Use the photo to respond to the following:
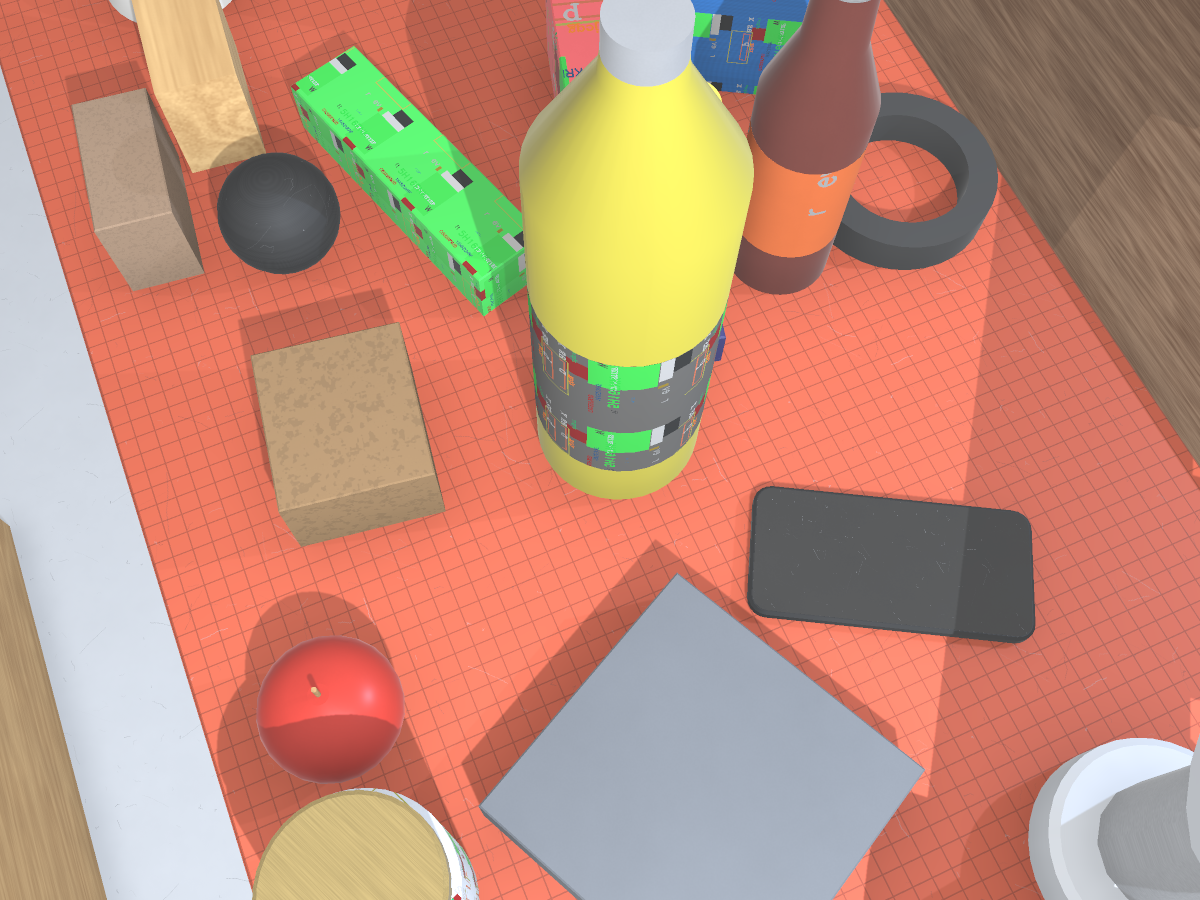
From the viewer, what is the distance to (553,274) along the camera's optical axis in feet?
1.522

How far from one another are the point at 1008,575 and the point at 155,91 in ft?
1.721

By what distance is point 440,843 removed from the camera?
468 millimetres

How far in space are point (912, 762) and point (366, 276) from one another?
39.7 centimetres

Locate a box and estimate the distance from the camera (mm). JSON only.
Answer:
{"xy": [346, 434], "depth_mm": 603}

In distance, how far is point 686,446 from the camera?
0.626 metres

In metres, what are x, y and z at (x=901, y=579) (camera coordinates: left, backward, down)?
(-0.155, -0.625, 0.067)

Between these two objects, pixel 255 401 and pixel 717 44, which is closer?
pixel 255 401

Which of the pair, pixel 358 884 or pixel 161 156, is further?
pixel 161 156

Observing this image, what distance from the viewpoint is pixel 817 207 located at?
622mm

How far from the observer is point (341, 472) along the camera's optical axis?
595 millimetres

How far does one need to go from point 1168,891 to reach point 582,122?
1.282 ft

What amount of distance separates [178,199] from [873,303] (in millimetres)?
398

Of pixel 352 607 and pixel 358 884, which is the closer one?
pixel 358 884

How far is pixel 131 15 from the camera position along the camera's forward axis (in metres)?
0.762

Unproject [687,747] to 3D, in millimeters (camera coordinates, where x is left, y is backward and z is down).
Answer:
(-40, -559, 137)

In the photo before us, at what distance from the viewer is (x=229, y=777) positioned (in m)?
0.589

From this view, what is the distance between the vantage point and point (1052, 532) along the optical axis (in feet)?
2.119
